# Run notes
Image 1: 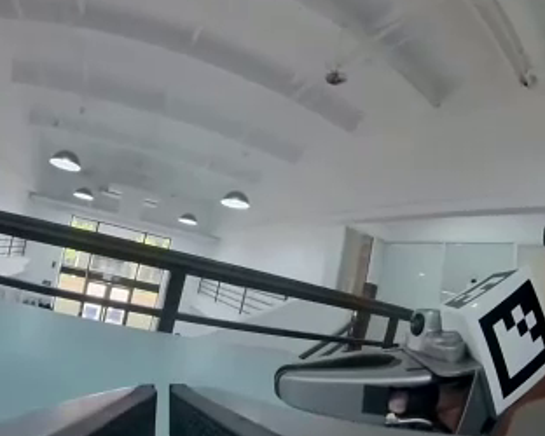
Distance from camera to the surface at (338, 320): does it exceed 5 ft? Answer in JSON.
{"answer": true}

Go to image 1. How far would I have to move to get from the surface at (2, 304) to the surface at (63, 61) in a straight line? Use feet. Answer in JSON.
{"answer_ft": 14.8}

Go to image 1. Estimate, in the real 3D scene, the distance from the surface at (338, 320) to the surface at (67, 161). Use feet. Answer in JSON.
{"answer_ft": 15.0}

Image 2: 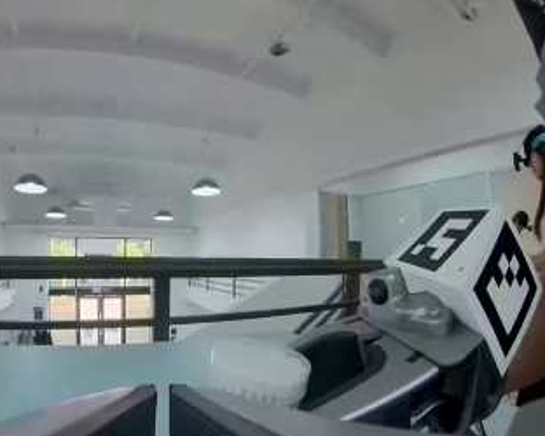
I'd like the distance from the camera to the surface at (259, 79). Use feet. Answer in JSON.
{"answer_ft": 13.4}

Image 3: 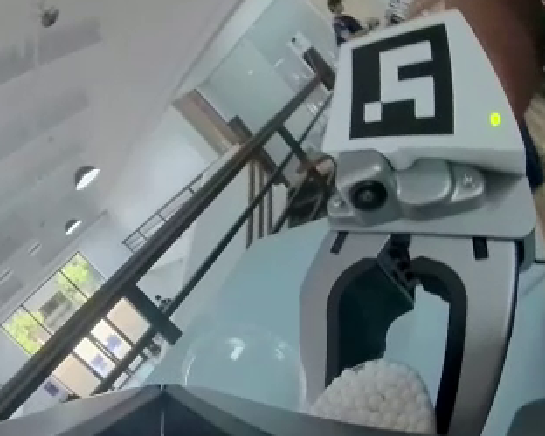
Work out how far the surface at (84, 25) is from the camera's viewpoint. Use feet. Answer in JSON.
{"answer_ft": 9.2}

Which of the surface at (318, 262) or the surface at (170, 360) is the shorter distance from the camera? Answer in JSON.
{"answer": "surface at (318, 262)"}

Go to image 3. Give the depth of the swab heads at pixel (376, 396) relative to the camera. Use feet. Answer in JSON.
{"answer_ft": 0.3}

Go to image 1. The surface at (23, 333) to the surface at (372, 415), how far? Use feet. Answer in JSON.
{"answer_ft": 2.1}

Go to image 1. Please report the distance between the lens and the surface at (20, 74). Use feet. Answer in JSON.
{"answer_ft": 9.7}

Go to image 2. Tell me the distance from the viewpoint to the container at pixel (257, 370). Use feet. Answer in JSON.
{"answer_ft": 0.4}

